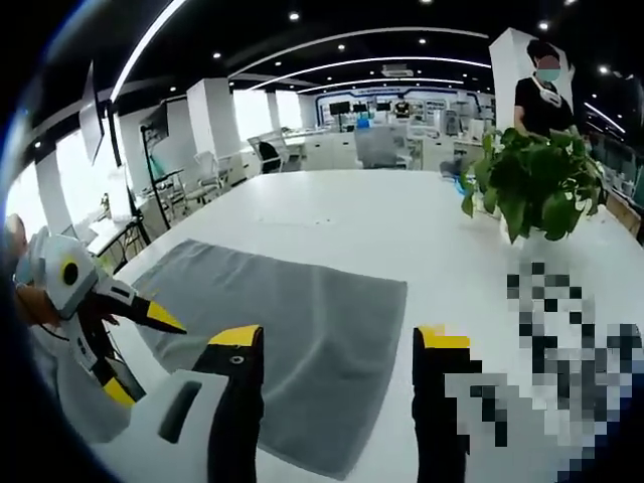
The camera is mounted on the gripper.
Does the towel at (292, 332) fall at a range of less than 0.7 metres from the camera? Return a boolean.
True
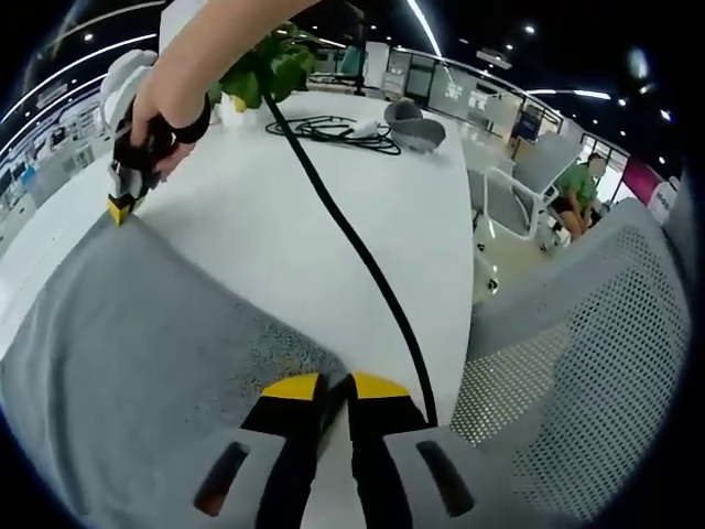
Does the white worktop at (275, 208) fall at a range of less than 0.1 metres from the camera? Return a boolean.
False
